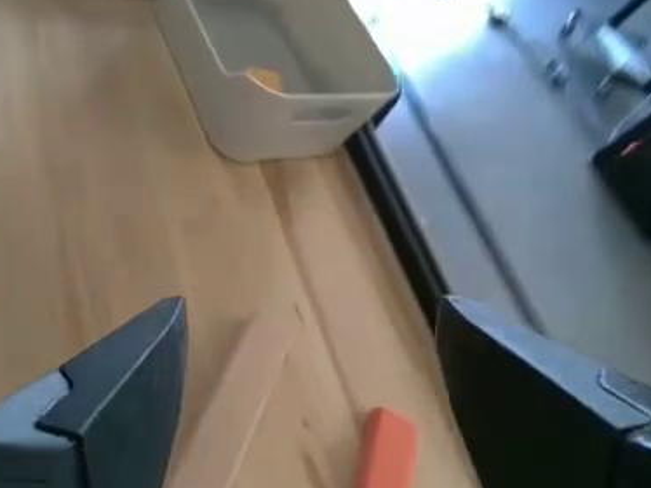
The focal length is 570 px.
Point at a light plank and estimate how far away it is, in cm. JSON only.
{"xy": [228, 415], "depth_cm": 31.1}
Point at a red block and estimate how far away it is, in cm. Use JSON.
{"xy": [389, 452], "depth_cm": 33.9}
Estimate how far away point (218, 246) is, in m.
0.386
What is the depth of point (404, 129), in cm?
215.6
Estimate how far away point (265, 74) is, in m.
0.476
